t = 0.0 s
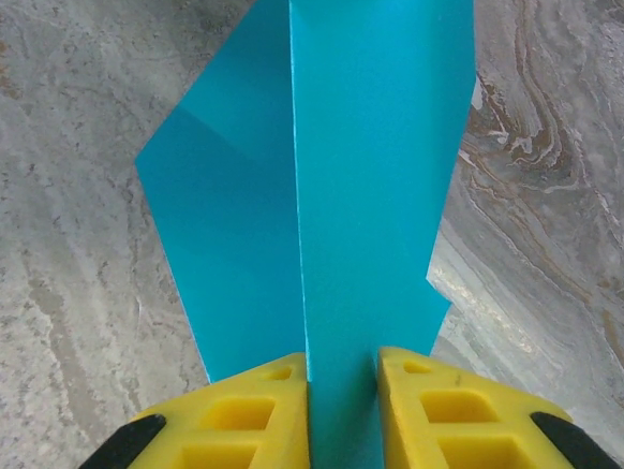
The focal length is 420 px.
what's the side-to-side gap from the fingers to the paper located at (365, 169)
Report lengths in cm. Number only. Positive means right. +0.4
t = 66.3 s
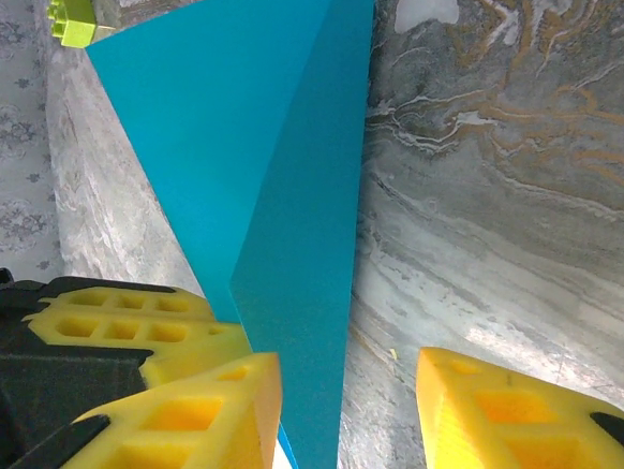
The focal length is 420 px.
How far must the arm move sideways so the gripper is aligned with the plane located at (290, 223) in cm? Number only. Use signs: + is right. -1.5
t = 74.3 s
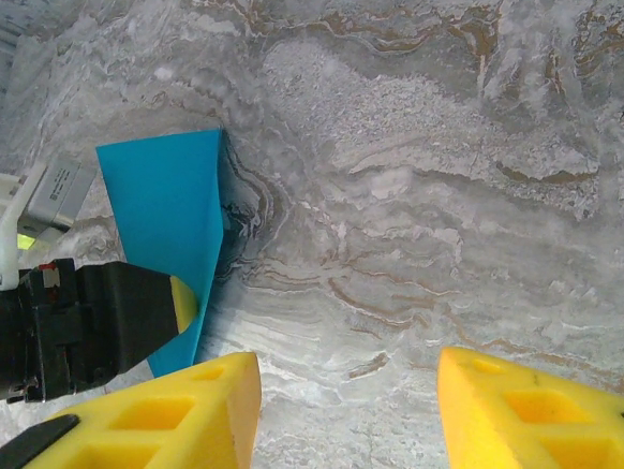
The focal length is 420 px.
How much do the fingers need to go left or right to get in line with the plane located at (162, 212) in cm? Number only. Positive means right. -12.3
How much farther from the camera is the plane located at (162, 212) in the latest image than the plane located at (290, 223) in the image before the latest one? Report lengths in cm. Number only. 17.4
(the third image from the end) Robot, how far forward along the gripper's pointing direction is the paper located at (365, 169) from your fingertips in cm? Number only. 2.7
